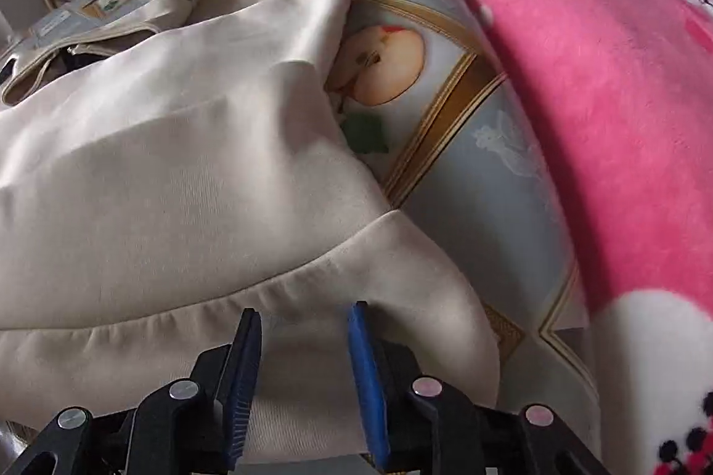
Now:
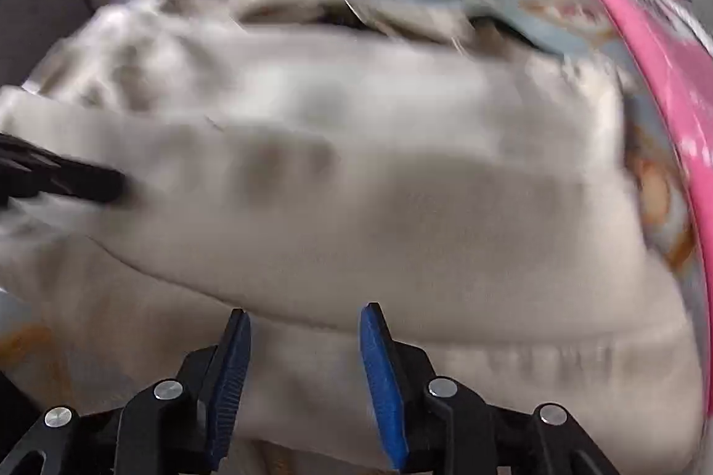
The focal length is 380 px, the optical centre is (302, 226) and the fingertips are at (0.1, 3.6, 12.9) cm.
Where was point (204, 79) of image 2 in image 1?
out of view
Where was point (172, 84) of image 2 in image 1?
out of view
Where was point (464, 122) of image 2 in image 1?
[141, 98]
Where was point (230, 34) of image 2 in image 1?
[1, 118]
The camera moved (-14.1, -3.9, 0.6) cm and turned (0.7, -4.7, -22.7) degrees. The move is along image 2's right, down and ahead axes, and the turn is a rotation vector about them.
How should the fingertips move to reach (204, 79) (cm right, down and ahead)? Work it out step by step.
Same point in image 1: out of view, so can't triangulate
Estimated depth ≈ 24.8 cm
Right of the camera ≈ -7.0 cm
Down from the camera ≈ -10.4 cm
From the fingertips = (right, down, depth) - fingertips = (-7.0, -10.4, 24.8) - (0.1, 3.6, 12.9) = (-7.1, -14.0, 11.9) cm
Between the fingers? no
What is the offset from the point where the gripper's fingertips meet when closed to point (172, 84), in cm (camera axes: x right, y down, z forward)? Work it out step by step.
Same point in image 1: out of view, so can't triangulate
Estimated depth ≈ 24.6 cm
Right of the camera ≈ -9.3 cm
Down from the camera ≈ -10.1 cm
From the fingertips = (right, down, depth) - fingertips = (-9.3, -10.1, 24.6) - (0.1, 3.6, 12.9) = (-9.4, -13.7, 11.7) cm
Between the fingers? no
